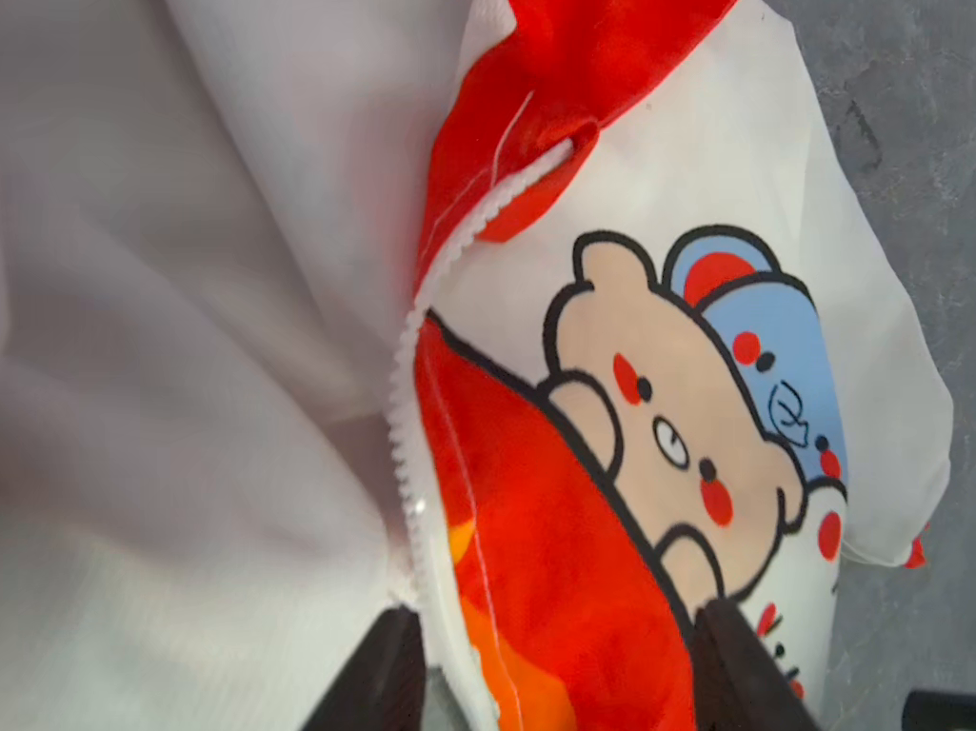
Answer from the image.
does the gripper's pointing line pass within 50 mm of the white zipper teeth
Answer in JSON. -> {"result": true}
Looking down the gripper's axis, how far ahead of the tips is the white zipper teeth? Report lengths in mm. A rough figure will do. Answer in JSON. -> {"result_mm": 31}
